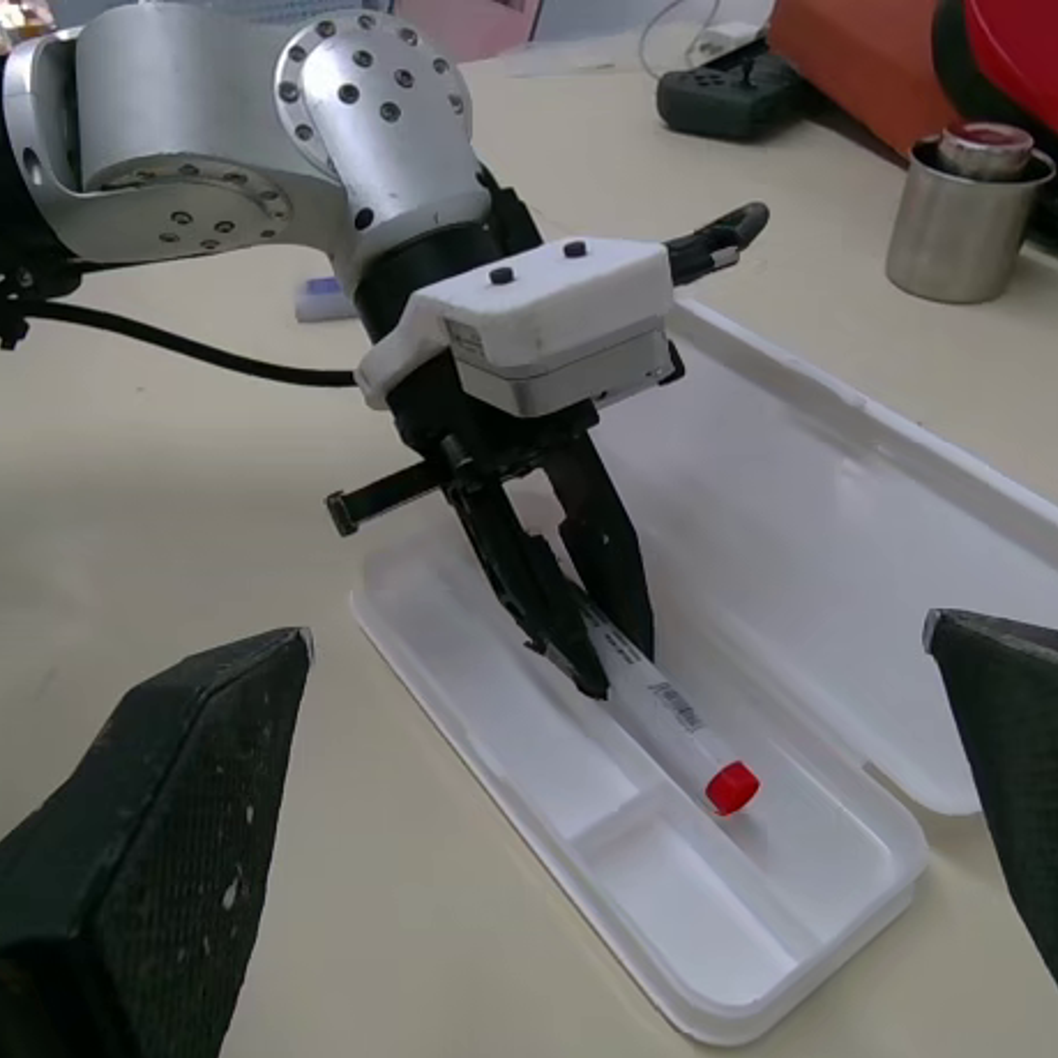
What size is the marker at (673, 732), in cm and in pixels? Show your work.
Physical size ≈ 6.5 cm
Edge pixels: (595, 649), (744, 807)
Apparent size = √((744 − 595)² + (807 − 649)²) = 217 px
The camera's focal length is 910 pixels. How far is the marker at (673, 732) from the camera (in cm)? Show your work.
Distance = focal length × physical size ÷ apparent size = 910 × 6.5 ÷ 217 = 27.3 cm
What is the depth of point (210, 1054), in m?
0.072
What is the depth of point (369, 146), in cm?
24.8
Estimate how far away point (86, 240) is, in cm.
25.9
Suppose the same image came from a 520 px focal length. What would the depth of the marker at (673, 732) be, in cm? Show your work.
Distance = focal length × physical size ÷ apparent size = 520 × 6.5 ÷ 217 = 15.6 cm
